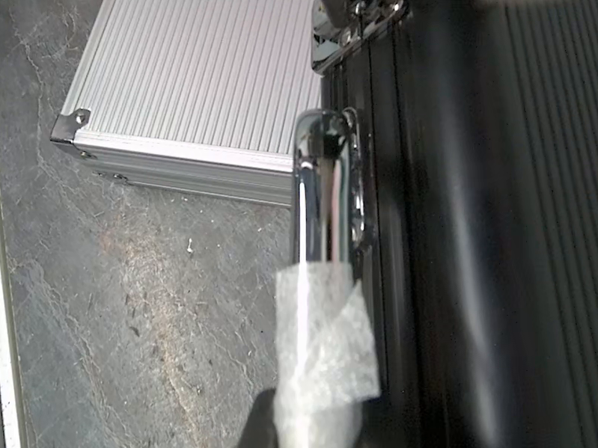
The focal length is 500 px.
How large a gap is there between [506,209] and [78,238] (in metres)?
0.29

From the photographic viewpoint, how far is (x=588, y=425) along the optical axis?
0.09m

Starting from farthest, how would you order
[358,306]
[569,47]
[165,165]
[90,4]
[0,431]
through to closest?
[90,4] → [0,431] → [165,165] → [569,47] → [358,306]

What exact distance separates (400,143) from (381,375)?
0.05 metres

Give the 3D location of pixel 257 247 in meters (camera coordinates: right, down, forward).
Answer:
(-0.024, 0.011, 0.299)

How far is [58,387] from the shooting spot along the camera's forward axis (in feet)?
1.00

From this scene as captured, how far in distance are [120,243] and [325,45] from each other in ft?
0.71

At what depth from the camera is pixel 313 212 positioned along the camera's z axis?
9.1 cm

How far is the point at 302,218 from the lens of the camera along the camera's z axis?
91mm

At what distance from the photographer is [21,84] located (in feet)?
1.21

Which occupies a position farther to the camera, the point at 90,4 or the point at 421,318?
the point at 90,4

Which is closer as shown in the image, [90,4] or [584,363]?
[584,363]

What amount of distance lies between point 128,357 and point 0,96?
0.705 feet

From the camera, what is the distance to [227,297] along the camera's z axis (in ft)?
0.97

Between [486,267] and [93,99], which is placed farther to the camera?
[93,99]

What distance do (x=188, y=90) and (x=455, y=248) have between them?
198 millimetres

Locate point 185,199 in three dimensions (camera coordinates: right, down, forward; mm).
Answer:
(-71, -16, 316)

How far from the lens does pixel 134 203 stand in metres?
0.32

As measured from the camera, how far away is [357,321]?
83 millimetres

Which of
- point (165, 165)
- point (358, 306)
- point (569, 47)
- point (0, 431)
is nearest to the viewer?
point (358, 306)

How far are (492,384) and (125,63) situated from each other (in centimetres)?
25.0

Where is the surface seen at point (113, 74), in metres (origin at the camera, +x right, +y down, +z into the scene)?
(-0.104, -0.079, 0.275)

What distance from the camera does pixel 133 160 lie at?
0.28 metres
